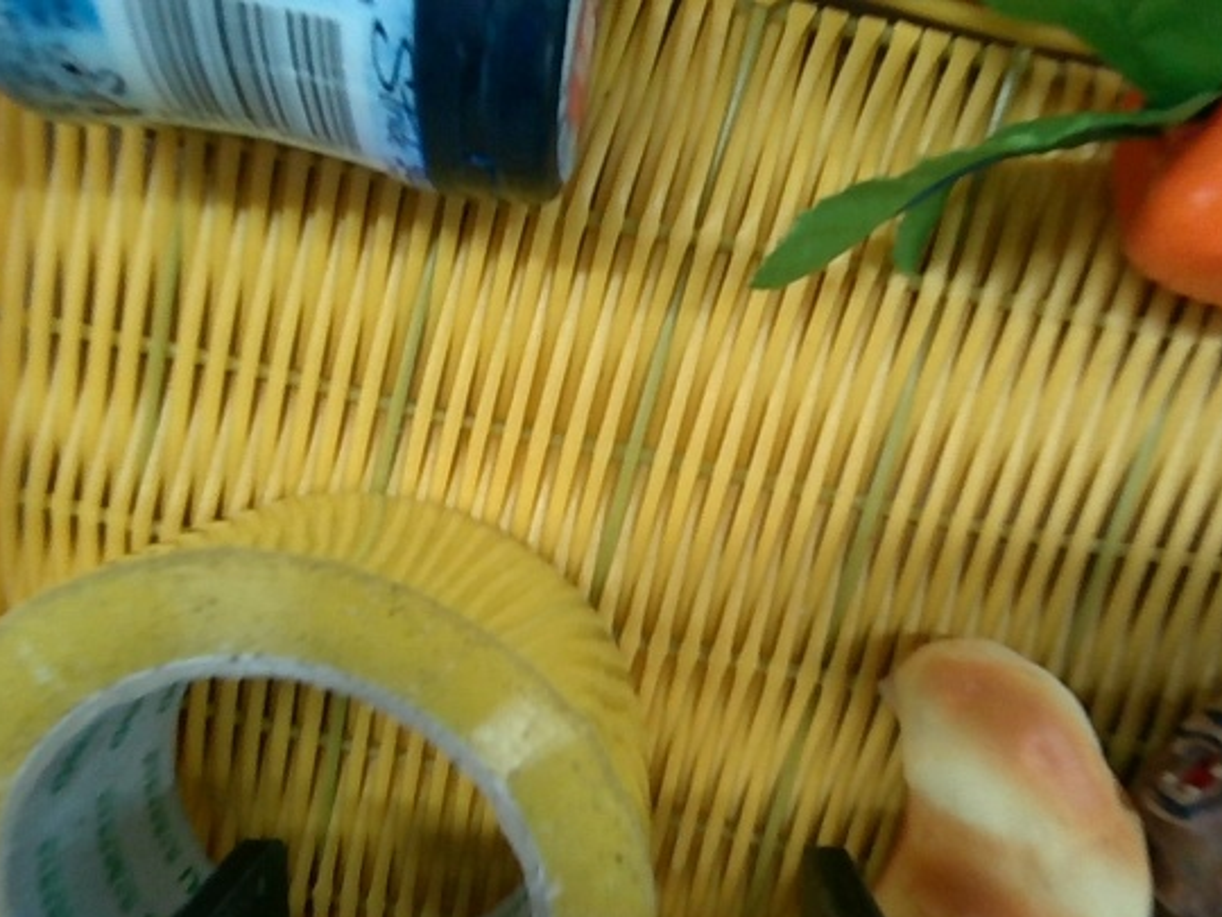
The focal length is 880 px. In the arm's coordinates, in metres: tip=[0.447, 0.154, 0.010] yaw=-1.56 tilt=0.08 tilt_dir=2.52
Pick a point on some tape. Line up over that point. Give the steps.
Tape: at (268, 768)
Spot straight below the gripper: (552, 865)
Offset right in the image ≈ -0.058 m
Offset up in the image ≈ 0.014 m
Image right, in the arm's axes = (cos(yaw), sin(yaw)) = (cos(-1.56), sin(-1.56)) = (0.011, -1.000)
Image up, in the arm's axes = (-sin(yaw), cos(yaw)) = (1.000, 0.011)
Move = offset right · image right + offset up · image up = -0.058 · (0.011, -1.000) + 0.014 · (1.000, 0.011) = (0.013, 0.058) m
New position = tip + move = (0.447, 0.154) + (0.013, 0.058) = (0.460, 0.212) m
Length of the move = √(0.013² + 0.058²) = 0.059 m
Lined up to begin with (within 0.02 m)? 0.059 ≥ 0.02, so no
